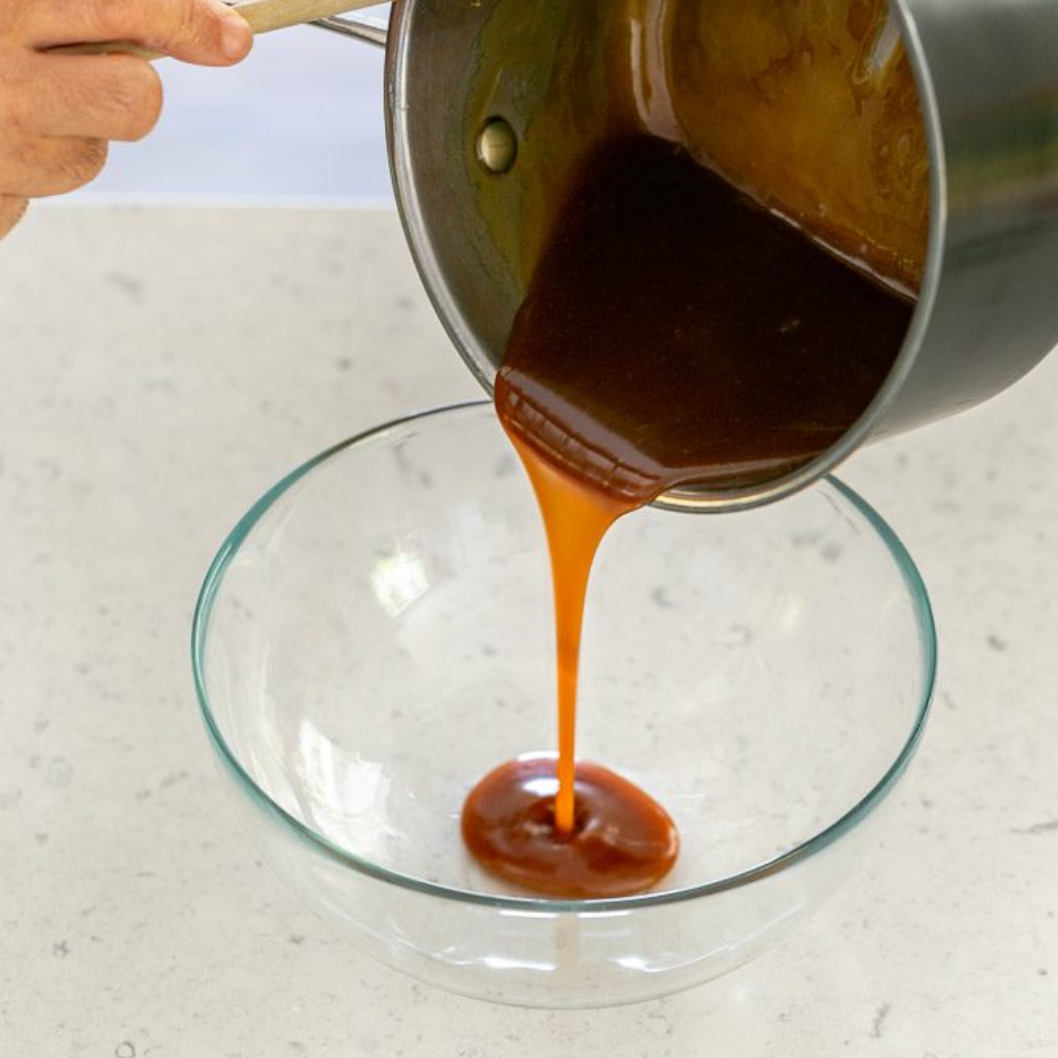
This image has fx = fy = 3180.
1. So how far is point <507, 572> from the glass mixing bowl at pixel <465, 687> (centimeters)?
4.2 cm
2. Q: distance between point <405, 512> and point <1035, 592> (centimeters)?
18.6 cm
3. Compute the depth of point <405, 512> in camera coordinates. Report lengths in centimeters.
91.7 cm
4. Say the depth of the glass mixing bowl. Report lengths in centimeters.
91.4 cm
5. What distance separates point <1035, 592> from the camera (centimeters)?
93.4 cm
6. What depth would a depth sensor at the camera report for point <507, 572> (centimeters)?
93.9 cm
